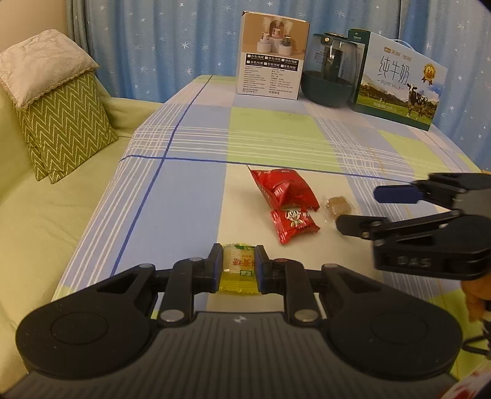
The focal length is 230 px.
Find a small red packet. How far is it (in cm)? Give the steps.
Location: (293, 222)
Edges: (275, 228), (311, 217)
Apparent size = √((311 − 275)² + (228 − 217)²) = 38 px
True size ≈ 3.3 cm
Depth = focal length × true size / apparent size = 230 × 3.3 / 38 = 20.0 cm
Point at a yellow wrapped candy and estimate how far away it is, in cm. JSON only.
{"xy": [238, 270], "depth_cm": 13.3}
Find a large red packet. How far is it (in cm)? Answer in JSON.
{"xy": [282, 187], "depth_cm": 19.2}
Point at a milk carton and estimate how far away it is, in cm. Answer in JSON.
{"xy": [399, 83], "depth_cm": 40.5}
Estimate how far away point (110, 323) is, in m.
0.051
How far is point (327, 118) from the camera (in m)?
0.402
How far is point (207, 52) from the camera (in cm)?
76.9
